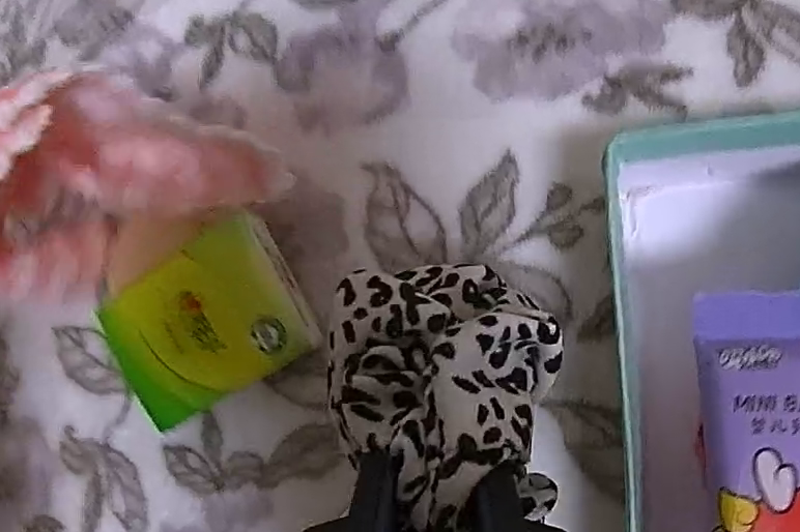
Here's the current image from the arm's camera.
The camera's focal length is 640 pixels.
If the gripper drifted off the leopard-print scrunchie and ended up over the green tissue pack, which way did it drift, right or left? left
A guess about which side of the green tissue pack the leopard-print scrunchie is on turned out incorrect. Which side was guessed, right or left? left
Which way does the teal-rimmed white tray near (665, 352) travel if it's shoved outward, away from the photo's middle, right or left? right
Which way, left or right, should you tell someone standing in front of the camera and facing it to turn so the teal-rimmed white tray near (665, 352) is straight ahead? left
